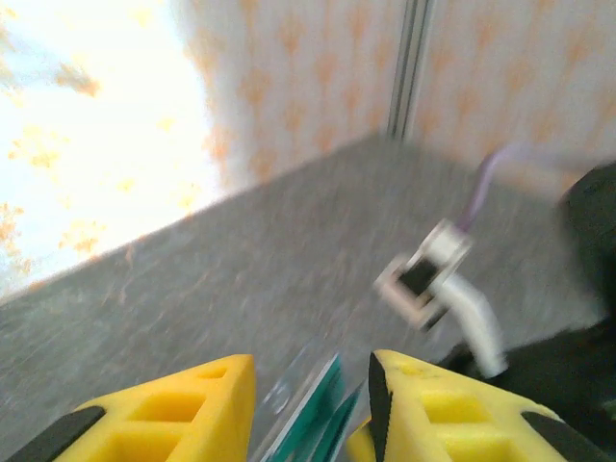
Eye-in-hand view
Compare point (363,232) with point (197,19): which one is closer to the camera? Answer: Point (197,19) is closest.
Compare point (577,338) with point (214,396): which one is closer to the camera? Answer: Point (214,396) is closest.
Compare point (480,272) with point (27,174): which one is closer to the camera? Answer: Point (27,174) is closest.
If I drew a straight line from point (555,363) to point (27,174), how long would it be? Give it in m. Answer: Looks like 0.498 meters.
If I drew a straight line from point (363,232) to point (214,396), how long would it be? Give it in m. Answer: About 0.489 meters.
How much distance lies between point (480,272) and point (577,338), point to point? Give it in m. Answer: About 0.323 meters apart.
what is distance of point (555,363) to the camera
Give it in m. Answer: I'd say 0.174 meters.
